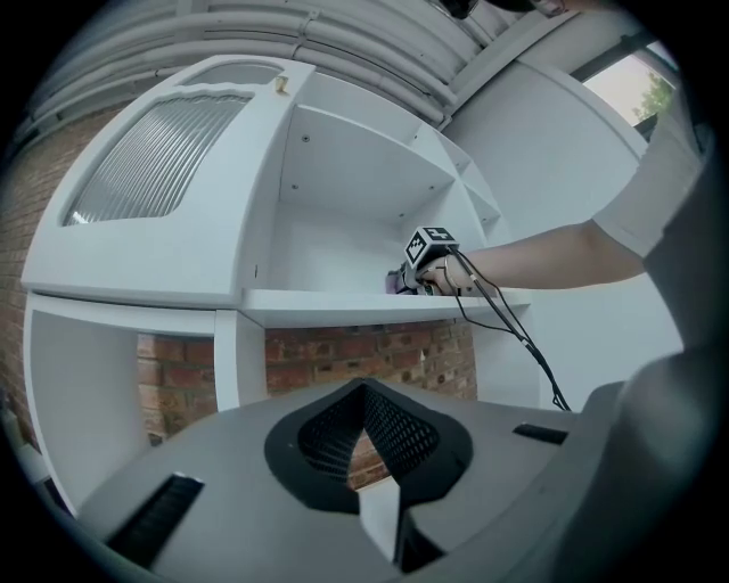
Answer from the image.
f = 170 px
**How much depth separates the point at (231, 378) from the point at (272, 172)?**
3.7 in behind.

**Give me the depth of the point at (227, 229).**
3.8 in or so.

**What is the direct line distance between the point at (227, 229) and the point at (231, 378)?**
About 3.9 in.

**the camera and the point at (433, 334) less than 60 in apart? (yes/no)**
yes

